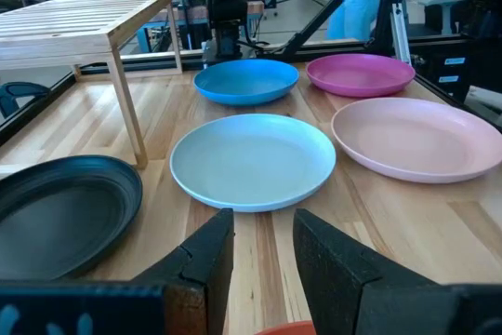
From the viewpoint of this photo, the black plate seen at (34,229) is 31.1 centimeters away.
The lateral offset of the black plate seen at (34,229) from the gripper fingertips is 22.5 centimeters left.
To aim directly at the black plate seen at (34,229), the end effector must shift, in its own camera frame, down.
